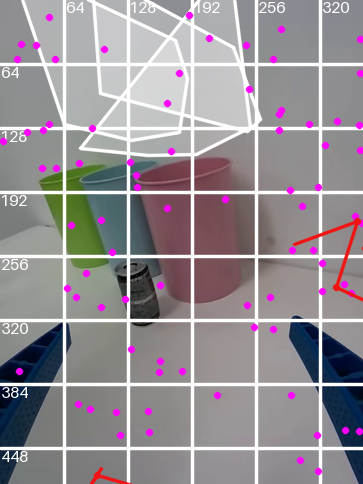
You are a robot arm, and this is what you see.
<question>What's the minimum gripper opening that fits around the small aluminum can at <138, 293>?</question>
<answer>5.3 cm</answer>
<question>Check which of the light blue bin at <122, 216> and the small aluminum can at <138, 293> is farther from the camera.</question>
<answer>the light blue bin</answer>
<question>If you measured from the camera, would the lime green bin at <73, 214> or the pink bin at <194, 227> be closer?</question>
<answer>the pink bin</answer>
